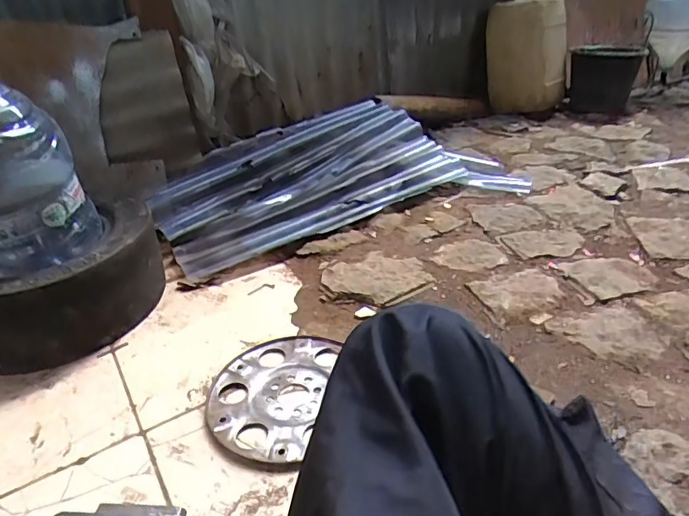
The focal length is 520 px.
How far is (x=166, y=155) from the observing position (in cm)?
125.6

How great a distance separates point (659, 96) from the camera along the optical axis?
1.940 meters

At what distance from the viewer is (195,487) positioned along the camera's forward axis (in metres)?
0.698

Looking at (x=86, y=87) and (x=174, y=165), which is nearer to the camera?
(x=86, y=87)

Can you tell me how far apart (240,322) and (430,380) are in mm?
700

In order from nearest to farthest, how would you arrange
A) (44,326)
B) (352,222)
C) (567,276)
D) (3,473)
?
(3,473) → (44,326) → (567,276) → (352,222)

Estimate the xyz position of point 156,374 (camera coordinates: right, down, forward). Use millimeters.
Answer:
(-325, 202, 896)

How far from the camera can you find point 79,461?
2.463ft

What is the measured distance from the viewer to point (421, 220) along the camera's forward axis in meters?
1.272

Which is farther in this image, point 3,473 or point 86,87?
point 86,87

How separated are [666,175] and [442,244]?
68.3cm

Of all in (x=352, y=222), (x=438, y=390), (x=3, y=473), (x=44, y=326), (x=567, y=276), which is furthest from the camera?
(x=352, y=222)

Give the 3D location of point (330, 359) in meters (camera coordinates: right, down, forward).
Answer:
(-0.024, 0.177, 0.899)

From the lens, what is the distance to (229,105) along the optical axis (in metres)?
1.465

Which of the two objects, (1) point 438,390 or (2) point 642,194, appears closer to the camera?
(1) point 438,390

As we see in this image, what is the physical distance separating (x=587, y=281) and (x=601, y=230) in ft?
0.735

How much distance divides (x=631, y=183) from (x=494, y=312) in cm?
66.5

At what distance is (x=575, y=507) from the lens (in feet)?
1.146

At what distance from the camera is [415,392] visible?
0.349 metres

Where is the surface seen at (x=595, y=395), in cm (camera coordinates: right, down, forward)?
(37.8, 20.7, 78.0)

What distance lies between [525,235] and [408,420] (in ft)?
3.033

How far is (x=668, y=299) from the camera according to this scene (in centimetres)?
94.2

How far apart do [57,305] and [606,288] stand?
0.984m
